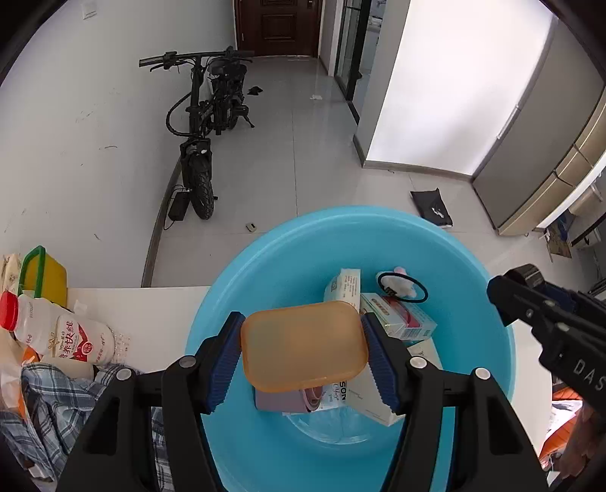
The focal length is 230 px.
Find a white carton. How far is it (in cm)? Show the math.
Location: (346, 287)
Edge pixels: (325, 289), (360, 290)
Apparent span = √((360 - 325)² + (290 - 289)²) = 35 px
Physical span ≈ 3.6 cm
Distance from the camera = focal length · physical span / apparent span = 230 · 3.6 / 35 = 23.7 cm
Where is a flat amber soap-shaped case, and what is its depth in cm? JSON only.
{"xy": [303, 346], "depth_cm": 10.0}
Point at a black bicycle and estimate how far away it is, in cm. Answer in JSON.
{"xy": [205, 122], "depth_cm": 95.0}
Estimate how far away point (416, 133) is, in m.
1.156
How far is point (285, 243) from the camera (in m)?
0.191
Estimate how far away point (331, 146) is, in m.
1.514
